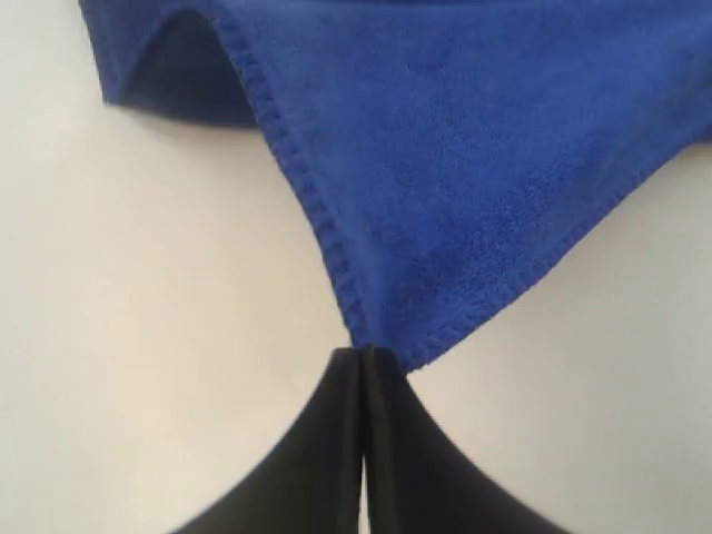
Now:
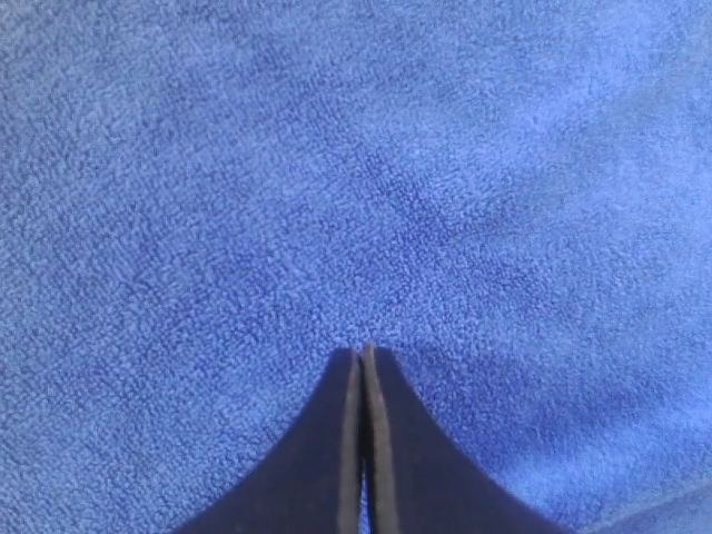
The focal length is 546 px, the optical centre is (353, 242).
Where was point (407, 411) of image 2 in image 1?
on the gripper
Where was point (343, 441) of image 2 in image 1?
on the gripper
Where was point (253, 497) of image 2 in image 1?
on the gripper
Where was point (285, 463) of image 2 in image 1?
on the gripper
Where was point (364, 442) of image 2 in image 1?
on the gripper
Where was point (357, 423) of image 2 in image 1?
on the gripper
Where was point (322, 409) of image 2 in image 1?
on the gripper
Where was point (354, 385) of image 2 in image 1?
on the gripper
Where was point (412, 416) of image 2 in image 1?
on the gripper
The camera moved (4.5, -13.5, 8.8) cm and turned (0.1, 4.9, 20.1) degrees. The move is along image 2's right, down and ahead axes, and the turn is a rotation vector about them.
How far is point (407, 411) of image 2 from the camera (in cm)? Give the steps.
In image 1: it moves with the camera, so can't triangulate
Estimated depth ≈ 8.9 cm
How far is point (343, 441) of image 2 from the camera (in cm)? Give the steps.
In image 1: it moves with the camera, so can't triangulate
Estimated depth ≈ 8.0 cm
